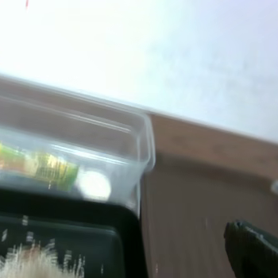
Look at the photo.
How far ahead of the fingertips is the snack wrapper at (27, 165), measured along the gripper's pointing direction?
Close to 0.224 meters.

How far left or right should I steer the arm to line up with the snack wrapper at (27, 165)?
From here, 0.107 meters to the left.

